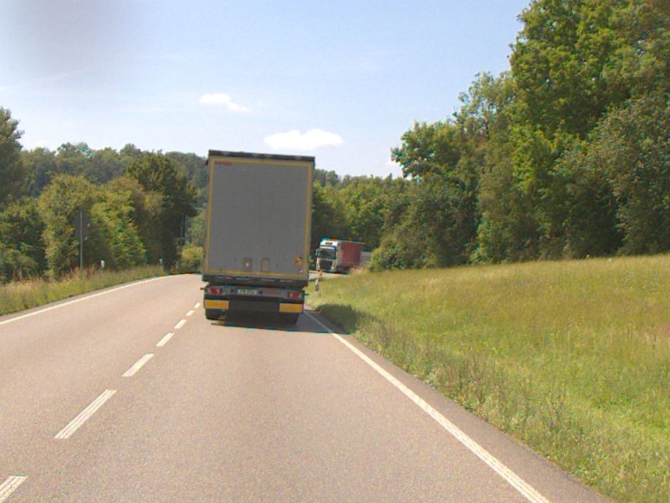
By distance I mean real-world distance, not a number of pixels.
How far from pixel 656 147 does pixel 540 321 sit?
1709 inches

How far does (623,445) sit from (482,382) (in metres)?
4.77

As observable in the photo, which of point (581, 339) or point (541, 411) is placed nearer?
point (541, 411)

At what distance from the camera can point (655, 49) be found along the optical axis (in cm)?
6831

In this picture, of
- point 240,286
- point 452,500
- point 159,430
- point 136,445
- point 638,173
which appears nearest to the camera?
point 452,500

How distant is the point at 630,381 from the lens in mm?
17085

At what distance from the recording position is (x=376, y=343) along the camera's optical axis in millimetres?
25258

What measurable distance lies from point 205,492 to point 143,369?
9.02 m

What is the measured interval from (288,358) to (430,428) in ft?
28.7

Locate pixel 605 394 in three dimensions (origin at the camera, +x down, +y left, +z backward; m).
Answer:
(1.62, -3.22, -15.63)

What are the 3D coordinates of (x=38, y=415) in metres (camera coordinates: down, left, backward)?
(1.45, 2.75, -12.04)

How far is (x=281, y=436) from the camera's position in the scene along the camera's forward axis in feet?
37.1

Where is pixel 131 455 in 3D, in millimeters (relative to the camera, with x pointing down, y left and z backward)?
(1486, 1553, -9923)

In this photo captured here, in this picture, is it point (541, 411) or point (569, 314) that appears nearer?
point (541, 411)

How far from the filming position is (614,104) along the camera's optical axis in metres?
73.9

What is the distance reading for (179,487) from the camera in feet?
28.3

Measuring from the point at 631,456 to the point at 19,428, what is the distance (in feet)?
16.8

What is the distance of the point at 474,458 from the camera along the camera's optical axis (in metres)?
10.3

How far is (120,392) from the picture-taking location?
14468mm

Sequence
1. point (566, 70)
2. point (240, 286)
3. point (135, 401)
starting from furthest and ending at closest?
point (566, 70)
point (240, 286)
point (135, 401)

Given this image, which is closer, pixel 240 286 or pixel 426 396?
pixel 426 396

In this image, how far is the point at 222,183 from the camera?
3040 centimetres

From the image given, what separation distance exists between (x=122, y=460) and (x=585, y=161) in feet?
202
